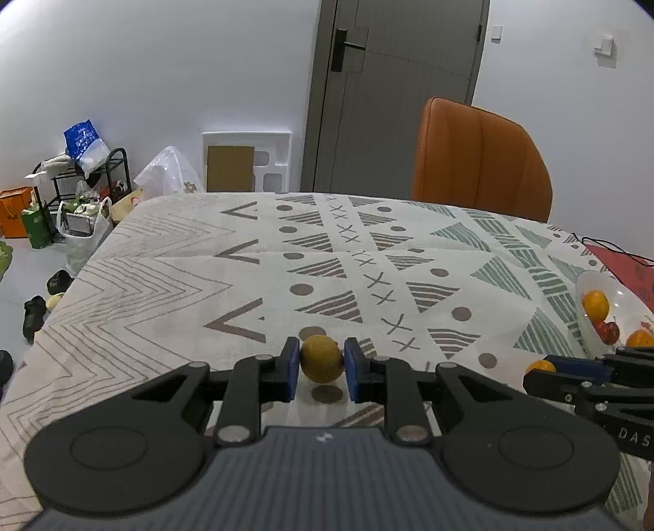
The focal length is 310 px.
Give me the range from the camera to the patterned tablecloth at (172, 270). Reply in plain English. It's about 24.0 cm away.
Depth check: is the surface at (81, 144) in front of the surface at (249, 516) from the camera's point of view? No
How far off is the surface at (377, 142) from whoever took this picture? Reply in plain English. Estimated at 149.0 cm.
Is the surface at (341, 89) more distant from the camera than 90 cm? Yes
